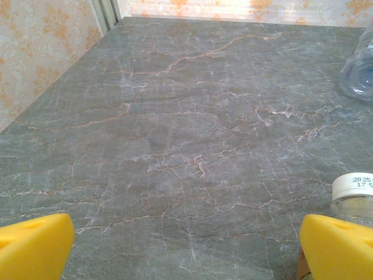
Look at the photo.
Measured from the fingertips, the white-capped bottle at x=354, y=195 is 10.3 centimetres away.
